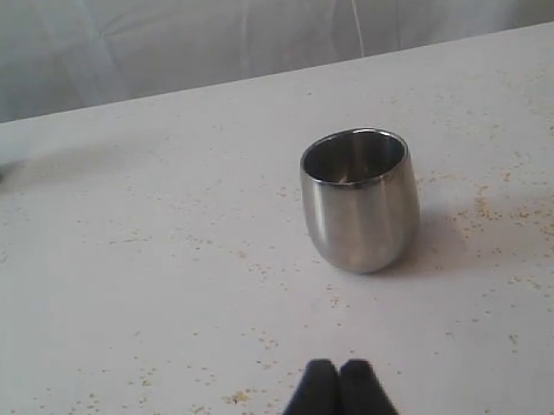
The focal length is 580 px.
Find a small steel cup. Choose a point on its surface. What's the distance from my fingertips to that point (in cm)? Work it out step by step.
Where the fingertips would meet: at (337, 402), depth ≈ 12.0 cm
Small steel cup: at (356, 171), depth ≈ 39.1 cm
Ahead = object depth - fingertip depth = 39.1 - 12.0 = 27.1 cm
Right of the fingertips ≈ 1.7 cm
Down from the fingertips ≈ -8.4 cm
Distance = √(ahead² + right² + down²) = √(27.1² + 1.7² + (-8.4)²) = 28.4 cm
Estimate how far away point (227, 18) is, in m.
0.722
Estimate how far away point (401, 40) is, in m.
0.742
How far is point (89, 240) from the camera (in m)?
0.459
